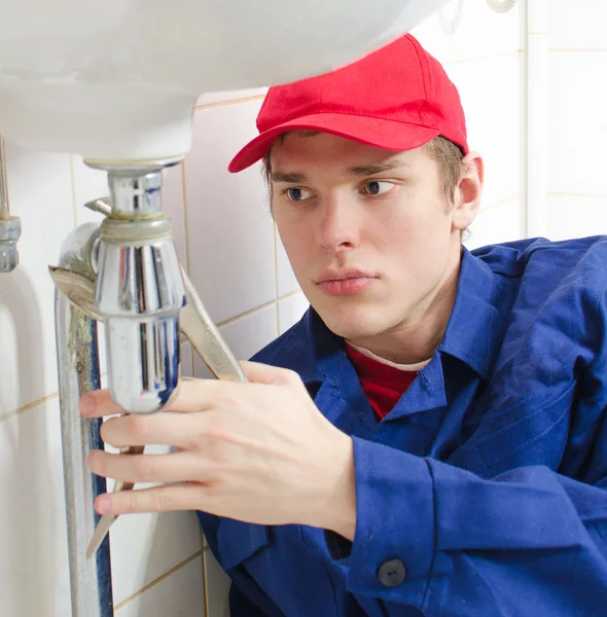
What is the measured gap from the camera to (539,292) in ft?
3.57

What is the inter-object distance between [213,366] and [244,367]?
46mm

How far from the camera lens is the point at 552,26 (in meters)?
1.94

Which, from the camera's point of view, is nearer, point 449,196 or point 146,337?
point 146,337

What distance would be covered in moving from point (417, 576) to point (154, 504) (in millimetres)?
251

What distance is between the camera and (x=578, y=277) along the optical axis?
1.06 meters

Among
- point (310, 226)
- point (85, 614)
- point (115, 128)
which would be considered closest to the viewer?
point (115, 128)

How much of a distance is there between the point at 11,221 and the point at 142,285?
0.72 ft

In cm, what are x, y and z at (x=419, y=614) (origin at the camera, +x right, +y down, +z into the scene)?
(11, 29, 92)

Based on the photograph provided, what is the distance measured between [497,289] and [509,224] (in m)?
0.78

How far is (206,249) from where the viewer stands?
1.10m

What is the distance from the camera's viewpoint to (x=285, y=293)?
1.28m

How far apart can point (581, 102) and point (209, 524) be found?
1255 mm

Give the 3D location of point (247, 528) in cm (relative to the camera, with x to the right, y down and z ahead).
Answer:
(-6, 24, 105)

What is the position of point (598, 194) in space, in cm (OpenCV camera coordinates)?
(60, -23, 197)

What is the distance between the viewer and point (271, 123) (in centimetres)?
100

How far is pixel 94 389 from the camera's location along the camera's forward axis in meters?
0.75

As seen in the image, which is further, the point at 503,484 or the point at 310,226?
the point at 310,226

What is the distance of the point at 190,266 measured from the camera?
108cm

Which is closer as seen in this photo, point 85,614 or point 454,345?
point 85,614

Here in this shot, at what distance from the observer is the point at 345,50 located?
22.5 inches

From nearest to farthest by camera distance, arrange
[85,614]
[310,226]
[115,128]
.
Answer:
[115,128] < [85,614] < [310,226]

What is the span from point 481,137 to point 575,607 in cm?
104
